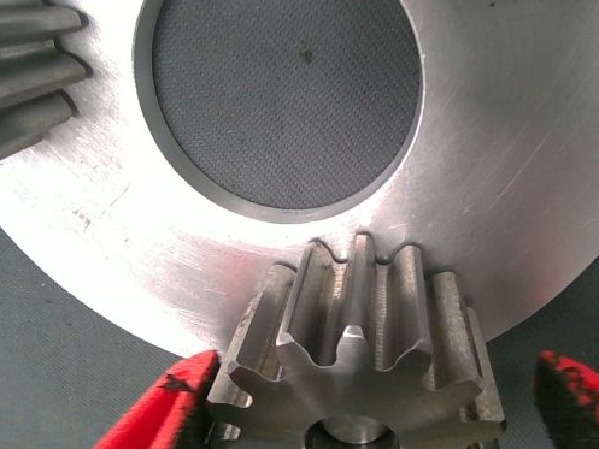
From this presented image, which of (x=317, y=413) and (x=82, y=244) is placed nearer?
(x=317, y=413)

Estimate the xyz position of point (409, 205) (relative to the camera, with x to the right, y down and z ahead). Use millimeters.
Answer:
(22, -4, 92)

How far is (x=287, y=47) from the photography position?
89mm

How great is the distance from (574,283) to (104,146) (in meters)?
0.105

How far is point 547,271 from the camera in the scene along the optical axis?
9.3 cm

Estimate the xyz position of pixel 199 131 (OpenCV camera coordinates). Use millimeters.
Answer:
(-20, -19, 98)

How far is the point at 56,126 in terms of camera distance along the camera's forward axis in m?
0.094

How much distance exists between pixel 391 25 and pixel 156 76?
46 mm

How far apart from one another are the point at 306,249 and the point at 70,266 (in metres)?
0.056

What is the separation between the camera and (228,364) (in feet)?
0.261

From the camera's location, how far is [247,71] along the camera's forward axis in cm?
9.2

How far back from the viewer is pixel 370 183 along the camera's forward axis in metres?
0.096

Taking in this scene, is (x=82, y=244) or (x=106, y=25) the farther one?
(x=82, y=244)

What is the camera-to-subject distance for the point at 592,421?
6.8 centimetres

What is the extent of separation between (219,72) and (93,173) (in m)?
0.033

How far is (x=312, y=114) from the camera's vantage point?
9.3 cm

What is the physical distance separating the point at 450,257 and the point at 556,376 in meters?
0.030

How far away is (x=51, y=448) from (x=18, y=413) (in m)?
0.017

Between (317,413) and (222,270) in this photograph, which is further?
(222,270)

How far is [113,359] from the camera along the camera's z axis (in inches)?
5.28

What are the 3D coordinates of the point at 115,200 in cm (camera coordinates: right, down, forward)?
(-3.8, -0.5, 10.1)
